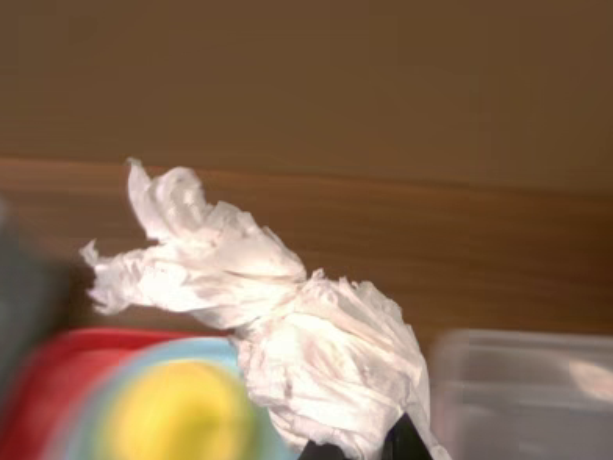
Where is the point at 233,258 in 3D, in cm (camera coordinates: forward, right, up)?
(11.6, -1.6, -0.7)

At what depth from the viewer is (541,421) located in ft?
1.228

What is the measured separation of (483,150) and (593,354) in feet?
0.769

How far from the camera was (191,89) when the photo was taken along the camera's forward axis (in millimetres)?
481

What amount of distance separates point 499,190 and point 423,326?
0.615 feet

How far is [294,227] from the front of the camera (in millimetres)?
507

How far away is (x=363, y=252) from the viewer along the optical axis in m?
0.485

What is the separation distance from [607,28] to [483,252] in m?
0.216

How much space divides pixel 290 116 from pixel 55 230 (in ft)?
0.824

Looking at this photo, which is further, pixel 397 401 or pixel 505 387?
pixel 505 387

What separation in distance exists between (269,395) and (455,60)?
0.384 meters

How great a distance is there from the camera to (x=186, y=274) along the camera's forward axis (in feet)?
0.382

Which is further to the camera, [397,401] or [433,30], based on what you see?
[433,30]

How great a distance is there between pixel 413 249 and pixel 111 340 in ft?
0.905

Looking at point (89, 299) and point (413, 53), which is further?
point (89, 299)

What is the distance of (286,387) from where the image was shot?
0.101 m

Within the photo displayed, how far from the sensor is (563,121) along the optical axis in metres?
0.446

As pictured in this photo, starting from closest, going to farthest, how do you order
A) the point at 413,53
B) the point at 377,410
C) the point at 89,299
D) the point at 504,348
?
the point at 377,410
the point at 504,348
the point at 413,53
the point at 89,299

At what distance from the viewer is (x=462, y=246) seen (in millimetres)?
483

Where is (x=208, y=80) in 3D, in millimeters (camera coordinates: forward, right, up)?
(469, -85, 133)

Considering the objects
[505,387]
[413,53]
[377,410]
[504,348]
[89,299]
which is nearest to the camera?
[377,410]

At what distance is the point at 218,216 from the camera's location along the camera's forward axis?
123 millimetres

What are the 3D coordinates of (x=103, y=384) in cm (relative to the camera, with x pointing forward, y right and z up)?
(39.3, -15.0, -11.5)
